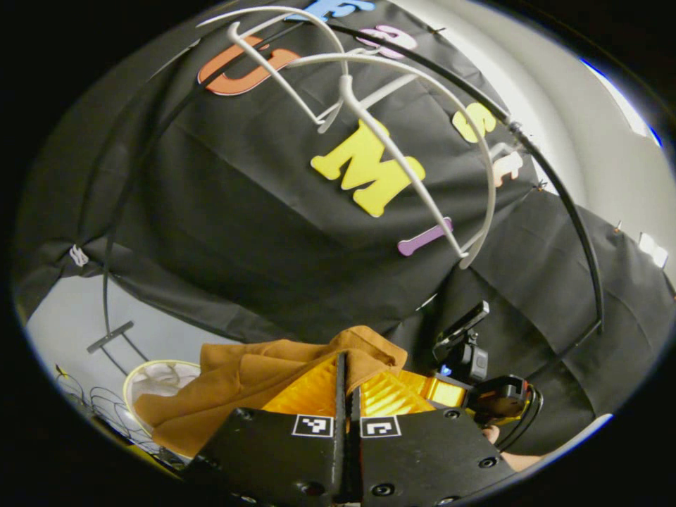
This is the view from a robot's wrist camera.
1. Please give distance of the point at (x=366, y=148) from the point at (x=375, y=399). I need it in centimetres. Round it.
It's about 72 centimetres.
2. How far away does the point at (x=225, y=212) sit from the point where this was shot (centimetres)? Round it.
About 68 centimetres.
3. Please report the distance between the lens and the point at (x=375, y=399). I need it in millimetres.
The depth is 81 millimetres.
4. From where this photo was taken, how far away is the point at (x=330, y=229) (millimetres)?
Close to 770 millimetres.
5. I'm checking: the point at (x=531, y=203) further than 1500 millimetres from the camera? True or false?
false
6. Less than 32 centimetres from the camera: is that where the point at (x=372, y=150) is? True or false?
false
